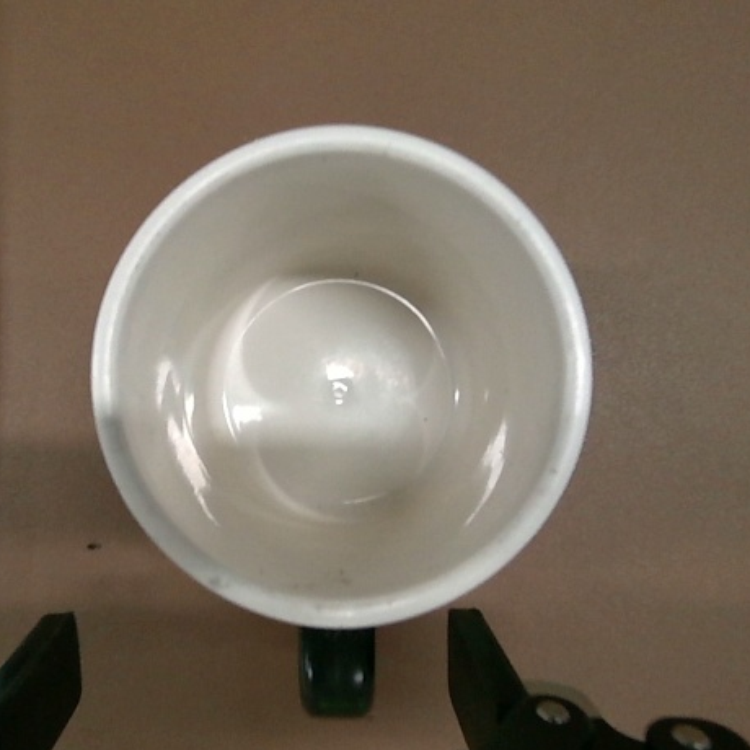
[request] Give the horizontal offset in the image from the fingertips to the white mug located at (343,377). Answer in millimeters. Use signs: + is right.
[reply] 23
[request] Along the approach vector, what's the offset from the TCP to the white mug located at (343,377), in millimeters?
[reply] 46
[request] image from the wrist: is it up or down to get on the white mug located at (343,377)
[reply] up
